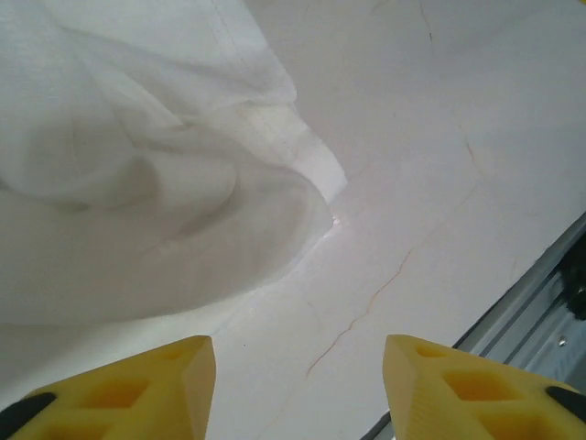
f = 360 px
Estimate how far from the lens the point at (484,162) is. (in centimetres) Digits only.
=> 23.9
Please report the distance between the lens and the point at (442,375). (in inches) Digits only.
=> 2.7
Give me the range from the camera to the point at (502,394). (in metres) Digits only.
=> 0.067
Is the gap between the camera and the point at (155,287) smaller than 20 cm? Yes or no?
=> Yes.
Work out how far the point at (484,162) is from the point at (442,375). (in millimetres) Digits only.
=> 207
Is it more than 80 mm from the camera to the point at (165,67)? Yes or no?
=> Yes.
